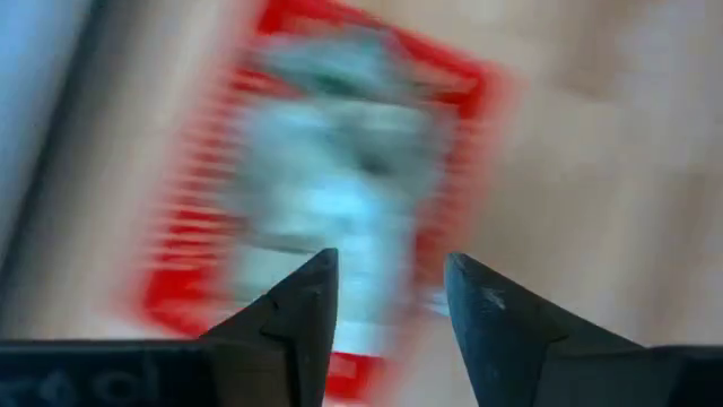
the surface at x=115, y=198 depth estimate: 21 centimetres
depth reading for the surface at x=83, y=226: 21 centimetres
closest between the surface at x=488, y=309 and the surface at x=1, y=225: The surface at x=488, y=309
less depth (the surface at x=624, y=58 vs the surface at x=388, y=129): The surface at x=388, y=129
